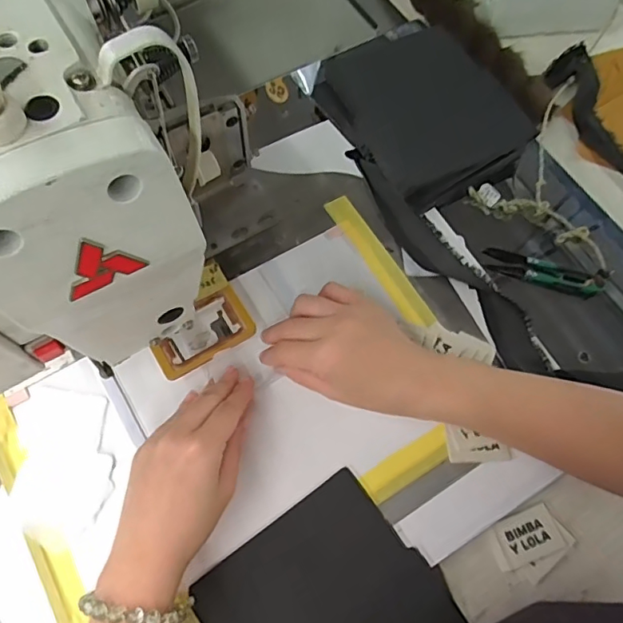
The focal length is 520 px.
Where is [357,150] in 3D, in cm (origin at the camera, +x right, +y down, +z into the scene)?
(4.5, -15.8, 50.5)

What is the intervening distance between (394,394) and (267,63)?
0.402 m

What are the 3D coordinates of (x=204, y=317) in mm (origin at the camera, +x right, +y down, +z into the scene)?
(-92, 5, 444)

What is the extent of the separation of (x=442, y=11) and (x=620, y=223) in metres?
0.304

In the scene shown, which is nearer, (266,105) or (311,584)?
(311,584)

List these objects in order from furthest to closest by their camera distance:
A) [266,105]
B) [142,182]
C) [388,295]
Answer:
[266,105], [388,295], [142,182]

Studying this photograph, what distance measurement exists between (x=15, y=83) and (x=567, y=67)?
21.91 inches

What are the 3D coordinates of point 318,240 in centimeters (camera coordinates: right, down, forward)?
(0.6, -6.5, 47.5)

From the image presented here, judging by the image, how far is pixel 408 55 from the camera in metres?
0.522

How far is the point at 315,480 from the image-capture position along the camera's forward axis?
395 millimetres

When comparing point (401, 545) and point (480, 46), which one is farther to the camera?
point (480, 46)

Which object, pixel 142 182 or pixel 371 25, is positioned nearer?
pixel 142 182

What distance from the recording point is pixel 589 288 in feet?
1.509

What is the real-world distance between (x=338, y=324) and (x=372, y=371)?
0.040m

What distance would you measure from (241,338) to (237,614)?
19.8cm

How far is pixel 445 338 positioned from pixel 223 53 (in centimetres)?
39.1

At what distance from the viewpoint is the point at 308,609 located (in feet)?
1.211

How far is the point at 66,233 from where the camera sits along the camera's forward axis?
0.211m

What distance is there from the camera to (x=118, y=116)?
202 mm

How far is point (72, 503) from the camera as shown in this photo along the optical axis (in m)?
0.380

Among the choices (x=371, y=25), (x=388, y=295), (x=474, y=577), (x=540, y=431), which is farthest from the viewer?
(x=371, y=25)

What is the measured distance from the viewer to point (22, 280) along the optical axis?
21.7cm

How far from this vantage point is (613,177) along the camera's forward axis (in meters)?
0.533
